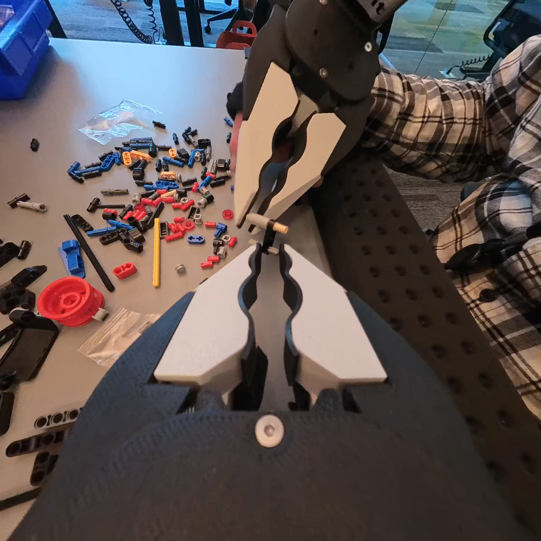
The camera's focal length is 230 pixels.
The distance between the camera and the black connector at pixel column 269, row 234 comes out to 0.15 m.
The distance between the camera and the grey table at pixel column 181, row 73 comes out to 0.36 m.
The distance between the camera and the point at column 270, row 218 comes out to 0.16 m.
